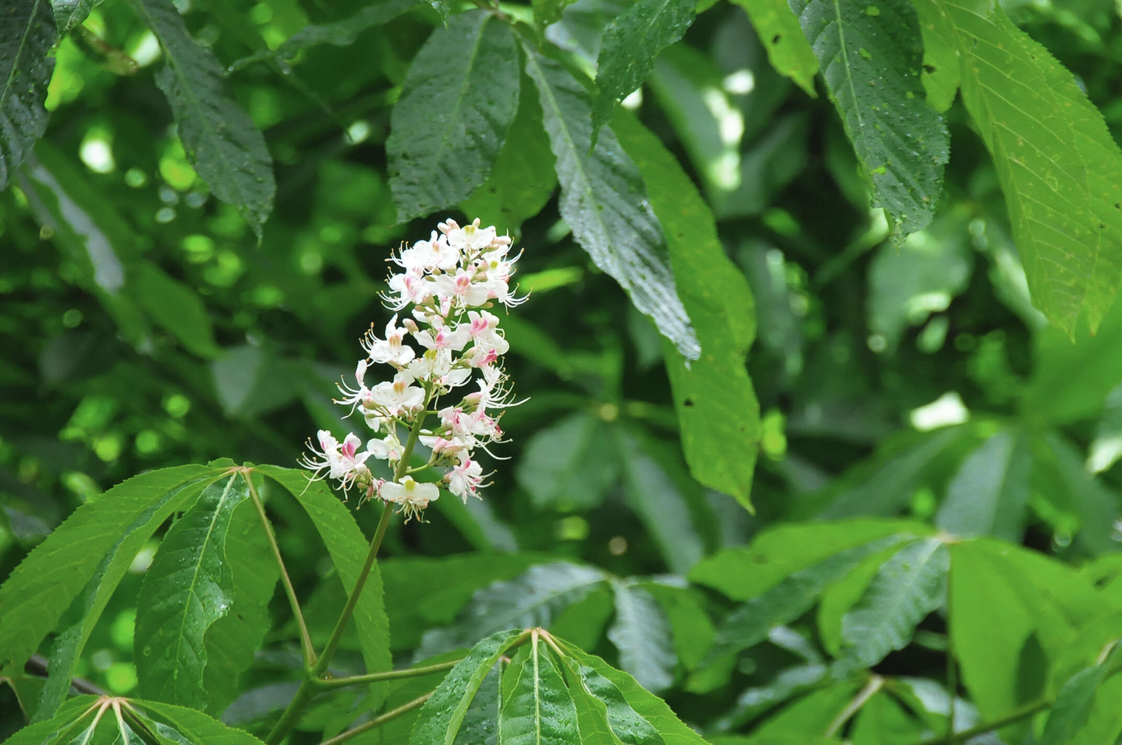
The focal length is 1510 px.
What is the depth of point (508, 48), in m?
0.75
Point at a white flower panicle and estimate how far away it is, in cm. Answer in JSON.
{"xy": [429, 371], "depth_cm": 63.3}
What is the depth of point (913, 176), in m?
0.63
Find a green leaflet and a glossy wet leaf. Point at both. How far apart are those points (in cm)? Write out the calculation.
Green leaflet: pixel (714, 321), depth ≈ 75.6 cm
Glossy wet leaf: pixel (453, 113), depth ≈ 72.3 cm
Offset in the image plane ≈ 16.2 cm
Depth offset = 75.6 − 72.3 = 3.3 cm
Distance = √(offset in the image plane² + depth offset²) = √(16.2² + 3.3²) = 16.5 cm
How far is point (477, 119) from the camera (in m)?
0.72
